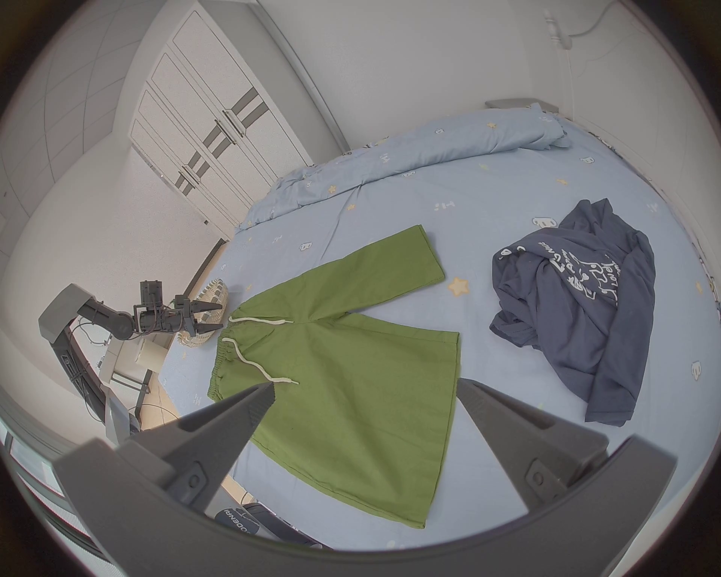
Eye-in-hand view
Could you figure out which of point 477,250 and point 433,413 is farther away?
point 477,250
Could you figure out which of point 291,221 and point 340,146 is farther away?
point 340,146
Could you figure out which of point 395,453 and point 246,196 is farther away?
point 246,196
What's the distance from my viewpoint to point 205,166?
1.210 m
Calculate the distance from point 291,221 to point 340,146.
1.158 m
